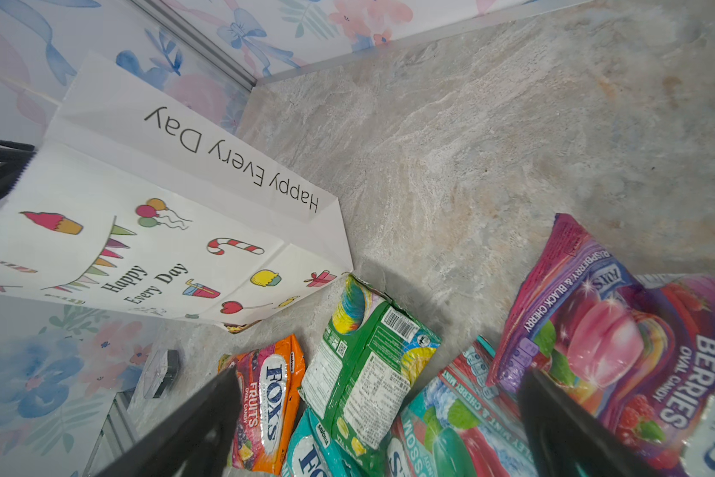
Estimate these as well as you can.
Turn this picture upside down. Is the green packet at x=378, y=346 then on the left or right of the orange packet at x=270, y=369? Left.
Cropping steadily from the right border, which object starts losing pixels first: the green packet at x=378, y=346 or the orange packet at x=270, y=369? The green packet.
